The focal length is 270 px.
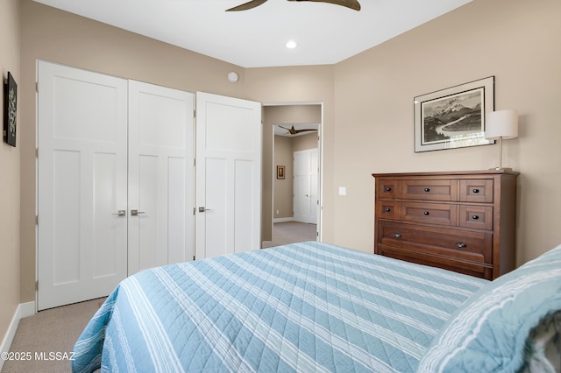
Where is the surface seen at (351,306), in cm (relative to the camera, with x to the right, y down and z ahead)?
(27, 47, 104)

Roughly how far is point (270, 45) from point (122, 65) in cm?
174

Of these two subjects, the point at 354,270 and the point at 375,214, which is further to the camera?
the point at 375,214

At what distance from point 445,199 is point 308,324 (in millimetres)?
1933

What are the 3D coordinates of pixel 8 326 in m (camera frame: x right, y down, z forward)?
(-2.06, 1.06, 2.02)

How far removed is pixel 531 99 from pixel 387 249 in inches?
68.5

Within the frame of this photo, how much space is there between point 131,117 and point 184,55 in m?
1.11

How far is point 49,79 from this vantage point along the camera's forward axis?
261cm

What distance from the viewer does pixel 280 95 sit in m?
3.94

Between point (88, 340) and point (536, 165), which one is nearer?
point (88, 340)

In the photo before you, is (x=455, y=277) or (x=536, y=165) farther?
(x=536, y=165)

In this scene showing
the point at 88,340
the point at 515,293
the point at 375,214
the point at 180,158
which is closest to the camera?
the point at 515,293

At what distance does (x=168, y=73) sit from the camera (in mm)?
3334

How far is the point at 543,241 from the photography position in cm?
211

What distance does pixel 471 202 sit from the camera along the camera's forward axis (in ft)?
6.94

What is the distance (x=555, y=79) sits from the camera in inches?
82.0

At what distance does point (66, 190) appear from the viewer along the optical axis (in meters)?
2.68

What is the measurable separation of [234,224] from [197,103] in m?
1.67

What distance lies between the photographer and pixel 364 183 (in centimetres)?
353

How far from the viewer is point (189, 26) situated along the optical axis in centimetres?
298

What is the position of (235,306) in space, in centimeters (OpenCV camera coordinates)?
(-17, 47, 104)

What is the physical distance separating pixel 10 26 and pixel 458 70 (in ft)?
13.1

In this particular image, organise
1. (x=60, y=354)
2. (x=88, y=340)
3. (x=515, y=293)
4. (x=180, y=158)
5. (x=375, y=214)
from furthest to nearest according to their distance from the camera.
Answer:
(x=180, y=158) > (x=375, y=214) > (x=60, y=354) > (x=88, y=340) > (x=515, y=293)
